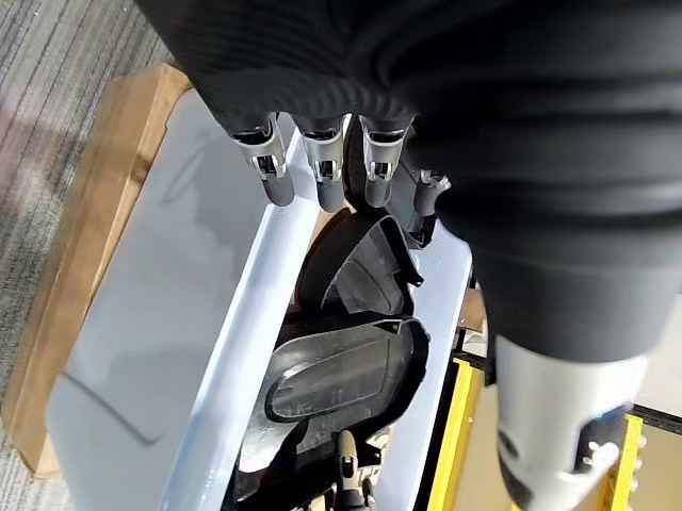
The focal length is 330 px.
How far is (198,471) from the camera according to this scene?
17.6cm

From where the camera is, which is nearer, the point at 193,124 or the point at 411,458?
the point at 193,124

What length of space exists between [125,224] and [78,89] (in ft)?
0.860

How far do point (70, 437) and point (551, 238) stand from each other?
16.96 inches

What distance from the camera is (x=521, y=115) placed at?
0.149ft

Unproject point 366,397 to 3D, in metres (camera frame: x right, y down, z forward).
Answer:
(0.020, 0.137, 0.371)

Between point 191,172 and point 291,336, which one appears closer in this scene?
point 291,336

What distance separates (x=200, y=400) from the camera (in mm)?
184

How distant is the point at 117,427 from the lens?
0.280 m

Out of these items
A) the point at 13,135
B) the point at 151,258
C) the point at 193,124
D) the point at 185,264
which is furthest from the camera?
the point at 13,135

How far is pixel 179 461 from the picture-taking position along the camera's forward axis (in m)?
0.178

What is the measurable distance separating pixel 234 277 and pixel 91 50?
549 mm

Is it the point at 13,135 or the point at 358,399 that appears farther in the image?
the point at 13,135

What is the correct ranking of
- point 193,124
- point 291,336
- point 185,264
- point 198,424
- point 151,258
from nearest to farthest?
point 198,424 → point 291,336 → point 185,264 → point 151,258 → point 193,124

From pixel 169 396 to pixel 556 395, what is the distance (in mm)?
267

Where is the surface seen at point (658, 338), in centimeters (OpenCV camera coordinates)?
(5.1, 1.1, 5.5)

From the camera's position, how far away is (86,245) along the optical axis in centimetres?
42.1

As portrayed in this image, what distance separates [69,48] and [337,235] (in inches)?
20.18

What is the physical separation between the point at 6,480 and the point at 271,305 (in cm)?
60.8

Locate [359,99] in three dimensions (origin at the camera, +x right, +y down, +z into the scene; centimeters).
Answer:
(0.3, -4.3, 8.2)

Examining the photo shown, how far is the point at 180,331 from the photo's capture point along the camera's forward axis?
0.272 metres

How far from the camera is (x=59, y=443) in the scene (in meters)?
0.329

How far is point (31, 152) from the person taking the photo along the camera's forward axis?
0.465m
